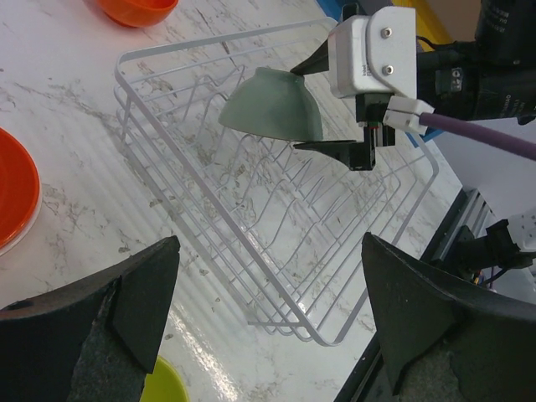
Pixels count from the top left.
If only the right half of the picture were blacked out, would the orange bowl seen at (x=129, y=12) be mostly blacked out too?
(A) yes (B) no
B
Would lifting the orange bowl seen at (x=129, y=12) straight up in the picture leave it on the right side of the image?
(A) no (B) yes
A
